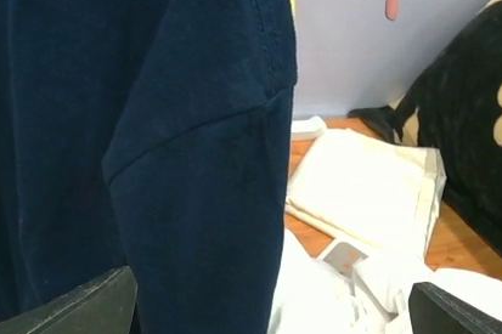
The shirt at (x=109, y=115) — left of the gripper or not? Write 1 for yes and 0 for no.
1

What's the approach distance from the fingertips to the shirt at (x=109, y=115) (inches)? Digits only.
4.1

